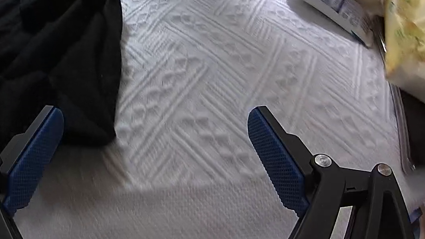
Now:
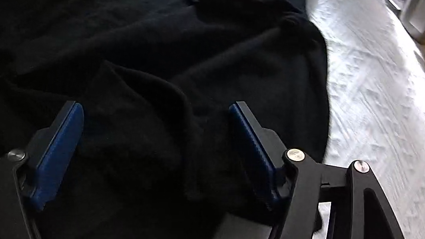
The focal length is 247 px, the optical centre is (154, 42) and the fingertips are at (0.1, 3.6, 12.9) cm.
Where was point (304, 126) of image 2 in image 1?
[89, 64]
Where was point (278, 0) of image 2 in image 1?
out of view
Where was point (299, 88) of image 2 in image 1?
[89, 41]
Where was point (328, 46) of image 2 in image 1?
out of view
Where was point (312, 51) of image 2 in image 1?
[104, 6]
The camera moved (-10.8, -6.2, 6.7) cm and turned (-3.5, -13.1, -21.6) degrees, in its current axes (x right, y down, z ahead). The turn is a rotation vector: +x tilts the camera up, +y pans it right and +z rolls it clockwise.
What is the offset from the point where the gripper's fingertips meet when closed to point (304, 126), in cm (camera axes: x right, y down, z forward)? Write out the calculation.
Same point in image 1: (89, 64)
Lens distortion: too large to triangulate
Estimated depth ~ 13.5 cm
Right of the camera ~ 9.9 cm
Down from the camera ~ 5.5 cm
Offset = (right, down, depth) - fingertips = (9.9, 5.5, 13.5) - (0.1, 3.6, 12.9) = (9.8, 1.9, 0.6) cm
Between the fingers? no
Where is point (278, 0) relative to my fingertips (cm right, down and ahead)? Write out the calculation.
Same point in image 1: out of view, so can't triangulate
Estimated depth ~ 20.0 cm
Right of the camera ~ 11.1 cm
Down from the camera ~ -3.7 cm
Offset = (right, down, depth) - fingertips = (11.1, -3.7, 20.0) - (0.1, 3.6, 12.9) = (11.0, -7.3, 7.1) cm
Between the fingers? no
